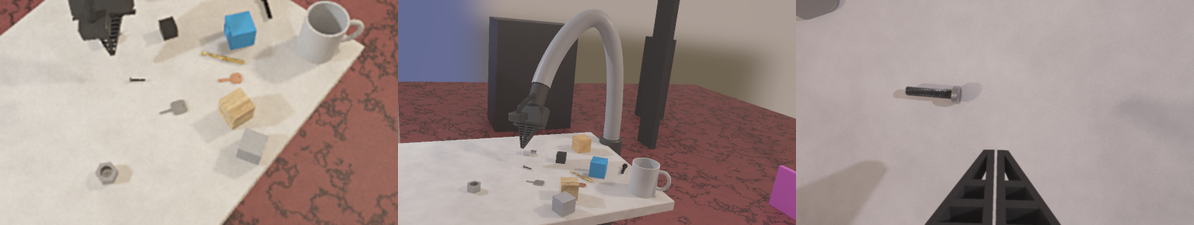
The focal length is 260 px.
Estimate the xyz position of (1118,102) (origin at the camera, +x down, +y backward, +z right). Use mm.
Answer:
(-5, -132, 63)

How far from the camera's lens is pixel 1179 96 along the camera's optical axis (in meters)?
0.129

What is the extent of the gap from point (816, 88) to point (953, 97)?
0.277 ft

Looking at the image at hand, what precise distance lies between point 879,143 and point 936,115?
0.036 m

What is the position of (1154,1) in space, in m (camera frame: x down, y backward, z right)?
(-0.056, -0.132, 0.080)

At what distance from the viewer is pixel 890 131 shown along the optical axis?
5.72 inches

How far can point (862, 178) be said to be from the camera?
0.146 m

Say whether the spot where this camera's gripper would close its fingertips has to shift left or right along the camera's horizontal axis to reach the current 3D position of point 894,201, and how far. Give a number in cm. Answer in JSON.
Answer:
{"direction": "left", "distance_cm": 5.5}

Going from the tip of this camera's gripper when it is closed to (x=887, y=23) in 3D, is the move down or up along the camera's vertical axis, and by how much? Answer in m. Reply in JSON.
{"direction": "up", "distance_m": 0.065}

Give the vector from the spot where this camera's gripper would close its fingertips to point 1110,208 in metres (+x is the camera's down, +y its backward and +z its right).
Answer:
(0.033, -0.042, 0.058)

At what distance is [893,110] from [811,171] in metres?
0.060

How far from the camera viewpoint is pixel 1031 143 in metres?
0.137

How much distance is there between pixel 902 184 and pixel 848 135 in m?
0.042

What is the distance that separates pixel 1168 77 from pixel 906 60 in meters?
0.136

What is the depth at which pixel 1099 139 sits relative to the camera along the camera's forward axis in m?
0.133

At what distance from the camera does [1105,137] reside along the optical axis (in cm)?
13.3

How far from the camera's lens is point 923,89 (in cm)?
13.7

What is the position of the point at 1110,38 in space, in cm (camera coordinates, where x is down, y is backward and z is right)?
(-3.8, -13.4, 5.9)

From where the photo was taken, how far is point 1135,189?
0.130 meters

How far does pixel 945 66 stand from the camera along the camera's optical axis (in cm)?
14.3

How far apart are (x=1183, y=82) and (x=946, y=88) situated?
0.120 metres

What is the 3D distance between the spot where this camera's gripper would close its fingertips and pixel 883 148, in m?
0.084
